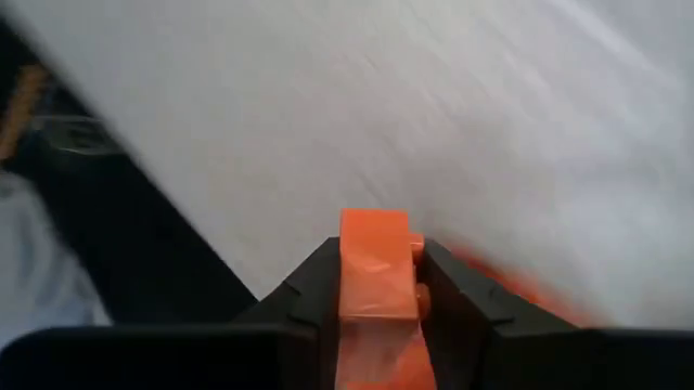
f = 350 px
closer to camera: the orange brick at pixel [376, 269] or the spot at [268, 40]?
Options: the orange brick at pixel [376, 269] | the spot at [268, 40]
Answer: the orange brick at pixel [376, 269]
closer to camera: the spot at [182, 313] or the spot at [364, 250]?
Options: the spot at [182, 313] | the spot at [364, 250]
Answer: the spot at [364, 250]
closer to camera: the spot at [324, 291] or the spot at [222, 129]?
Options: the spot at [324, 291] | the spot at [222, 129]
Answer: the spot at [324, 291]
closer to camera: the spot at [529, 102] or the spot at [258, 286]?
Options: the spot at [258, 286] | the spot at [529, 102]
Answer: the spot at [529, 102]
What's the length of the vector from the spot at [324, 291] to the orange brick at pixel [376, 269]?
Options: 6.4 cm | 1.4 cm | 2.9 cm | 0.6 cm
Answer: 2.9 cm
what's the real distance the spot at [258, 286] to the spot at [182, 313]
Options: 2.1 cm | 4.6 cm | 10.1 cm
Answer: 10.1 cm
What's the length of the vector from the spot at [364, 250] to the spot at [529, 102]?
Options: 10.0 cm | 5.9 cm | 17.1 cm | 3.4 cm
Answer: 17.1 cm
